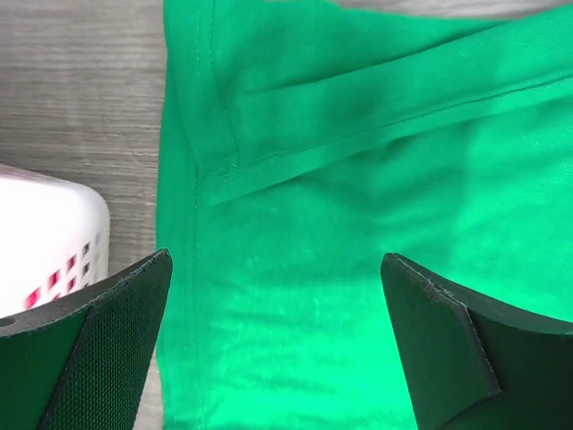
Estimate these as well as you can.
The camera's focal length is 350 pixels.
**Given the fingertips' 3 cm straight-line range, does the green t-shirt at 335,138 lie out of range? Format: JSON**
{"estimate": true}

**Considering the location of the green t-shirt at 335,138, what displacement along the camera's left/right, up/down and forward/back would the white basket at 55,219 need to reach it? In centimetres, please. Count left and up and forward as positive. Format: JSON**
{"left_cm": -11.3, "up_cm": 3.6, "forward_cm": 2.1}

